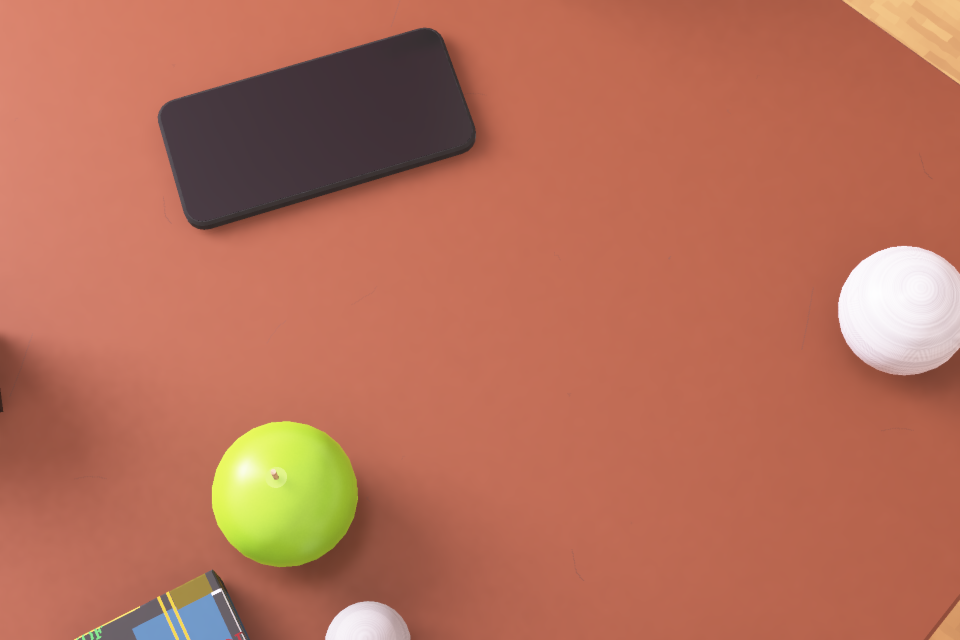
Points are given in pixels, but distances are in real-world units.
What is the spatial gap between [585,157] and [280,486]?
0.25 meters

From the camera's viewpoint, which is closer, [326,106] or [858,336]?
[858,336]

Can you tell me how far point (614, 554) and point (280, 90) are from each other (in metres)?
0.30

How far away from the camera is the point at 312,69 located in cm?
83.4

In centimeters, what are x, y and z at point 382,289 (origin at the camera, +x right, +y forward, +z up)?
(-5.0, 80.0, 1.6)

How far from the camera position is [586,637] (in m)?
0.74

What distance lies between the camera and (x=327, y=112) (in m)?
0.83

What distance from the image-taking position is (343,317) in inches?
31.29

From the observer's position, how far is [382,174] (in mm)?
816

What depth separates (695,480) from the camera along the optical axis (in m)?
0.76

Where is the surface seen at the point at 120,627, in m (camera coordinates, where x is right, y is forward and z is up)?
(-0.165, 0.715, -0.141)

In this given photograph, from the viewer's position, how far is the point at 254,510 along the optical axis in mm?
701

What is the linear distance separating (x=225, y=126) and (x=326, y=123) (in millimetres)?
53

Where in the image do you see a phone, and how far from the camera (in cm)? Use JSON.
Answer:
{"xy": [315, 128], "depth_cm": 82.2}

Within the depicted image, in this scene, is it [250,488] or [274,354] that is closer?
[250,488]

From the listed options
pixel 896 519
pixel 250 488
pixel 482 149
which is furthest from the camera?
pixel 482 149

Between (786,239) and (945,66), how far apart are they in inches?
44.65

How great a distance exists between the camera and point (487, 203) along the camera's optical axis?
81.5 centimetres
